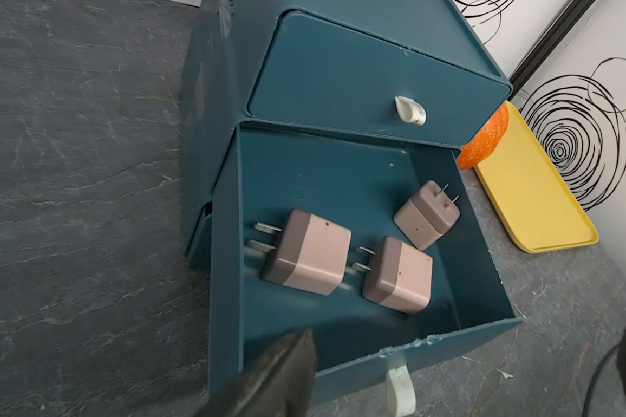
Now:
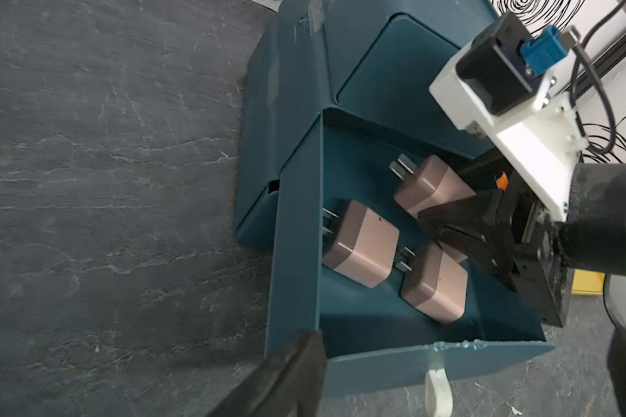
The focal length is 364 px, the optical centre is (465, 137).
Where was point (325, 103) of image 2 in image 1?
[239, 116]
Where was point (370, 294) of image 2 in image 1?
[328, 300]
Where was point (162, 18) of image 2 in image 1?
[76, 40]
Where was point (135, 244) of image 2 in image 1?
[74, 291]
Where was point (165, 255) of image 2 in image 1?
[110, 296]
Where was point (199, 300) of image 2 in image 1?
[153, 334]
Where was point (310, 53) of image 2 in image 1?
[222, 62]
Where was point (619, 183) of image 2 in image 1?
moved
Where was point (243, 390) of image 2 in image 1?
on the gripper
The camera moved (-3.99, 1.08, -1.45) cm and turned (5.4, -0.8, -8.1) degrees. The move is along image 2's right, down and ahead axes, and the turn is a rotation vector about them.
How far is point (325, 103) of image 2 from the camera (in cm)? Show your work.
Match in image 1: (239, 116)
Lens distortion: small
Corrected for the turn = (239, 116) rotated by (-5.4, 0.8, 8.1) degrees = (250, 119)
Shift in x = 250 − 325 = -75 px
Pixels from centre = 250 − 465 = -215 px
Depth = (focal length × move right − pixels from centre × move ahead) ÷ shift = (364 × (-3.99) − (-215) × (-1.45)) ÷ (-75) = (-1452.36 − 311.75) ÷ (-75) = -1764.11 ÷ (-75) = 23.5 cm
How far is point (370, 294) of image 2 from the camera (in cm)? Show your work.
Match in image 1: (328, 300)
Lens distortion: small, but non-square pixels can throw off triangulation
Estimated depth ≈ 25.5 cm
